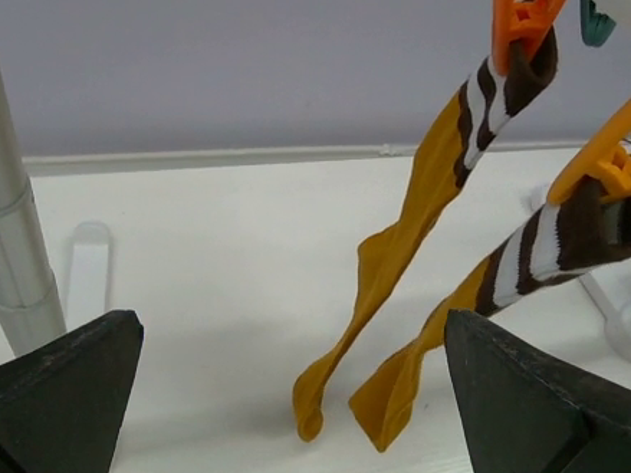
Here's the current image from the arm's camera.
Give me the range from the camera to the spot at (270, 0). Use cm. Roughly is fine.
Approximately 47 cm
please estimate depth for the spot at (273, 295)
Use cm. Roughly is fine.
Approximately 51 cm
Which one's nearer, the spot at (532, 207) or the spot at (441, 384)?
The spot at (441, 384)
Estimate, in the real 3D scene, the distance from the spot at (270, 0) to the spot at (532, 207). Use cm. Roughly is fine.
Approximately 36 cm
